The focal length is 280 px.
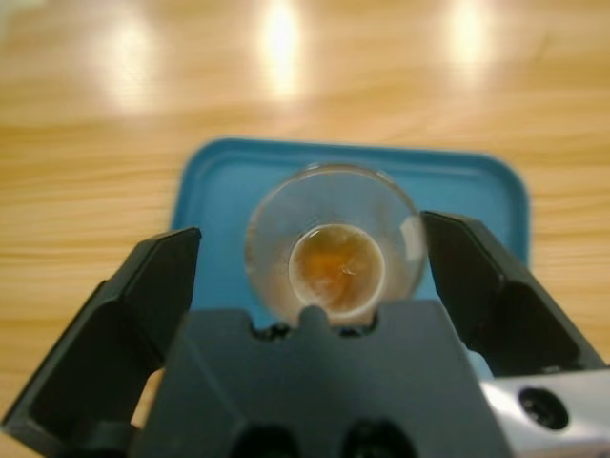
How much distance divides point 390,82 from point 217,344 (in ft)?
0.78

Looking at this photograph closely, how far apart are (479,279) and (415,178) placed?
0.449 feet

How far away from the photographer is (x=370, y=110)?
0.716 ft

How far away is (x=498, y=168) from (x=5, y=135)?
17.02 inches

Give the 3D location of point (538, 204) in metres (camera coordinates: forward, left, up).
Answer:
(0.190, -0.154, 0.029)

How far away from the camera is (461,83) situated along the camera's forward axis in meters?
0.21

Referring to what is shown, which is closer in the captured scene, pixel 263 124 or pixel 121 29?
pixel 263 124

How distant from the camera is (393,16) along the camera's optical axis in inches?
9.06

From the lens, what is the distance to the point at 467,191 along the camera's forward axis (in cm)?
19.6

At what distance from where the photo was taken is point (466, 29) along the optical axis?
0.22m

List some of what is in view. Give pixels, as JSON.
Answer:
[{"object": "coffee", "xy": [335, 264]}]

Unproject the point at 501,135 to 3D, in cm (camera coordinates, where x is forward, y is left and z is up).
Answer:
(20.2, -13.6, 8.0)

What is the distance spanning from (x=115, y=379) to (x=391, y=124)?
0.722 feet

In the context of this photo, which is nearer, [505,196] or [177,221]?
[505,196]

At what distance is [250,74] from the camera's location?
23.8cm

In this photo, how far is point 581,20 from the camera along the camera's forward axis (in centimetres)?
20.9

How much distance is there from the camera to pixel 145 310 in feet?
0.26
